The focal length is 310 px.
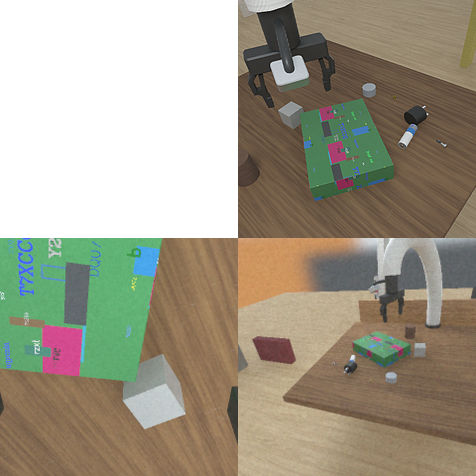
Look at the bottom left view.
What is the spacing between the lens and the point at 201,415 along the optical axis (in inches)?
15.39

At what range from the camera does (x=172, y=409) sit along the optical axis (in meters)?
0.32

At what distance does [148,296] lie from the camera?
9.44 inches

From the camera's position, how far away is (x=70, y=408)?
0.39 meters

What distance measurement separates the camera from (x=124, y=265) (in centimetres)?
22.5

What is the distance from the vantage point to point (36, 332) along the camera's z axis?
265 mm

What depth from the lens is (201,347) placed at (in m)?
0.33

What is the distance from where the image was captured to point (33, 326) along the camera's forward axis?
0.859ft
